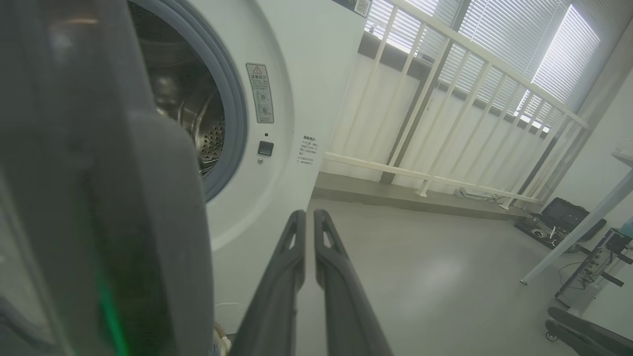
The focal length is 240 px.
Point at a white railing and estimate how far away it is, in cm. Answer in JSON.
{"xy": [508, 152], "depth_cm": 186.6}
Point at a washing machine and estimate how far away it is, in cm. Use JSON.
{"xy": [249, 58], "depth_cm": 32.2}
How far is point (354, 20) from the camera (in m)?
0.32
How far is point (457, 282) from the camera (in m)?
1.07
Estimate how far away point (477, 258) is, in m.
1.32
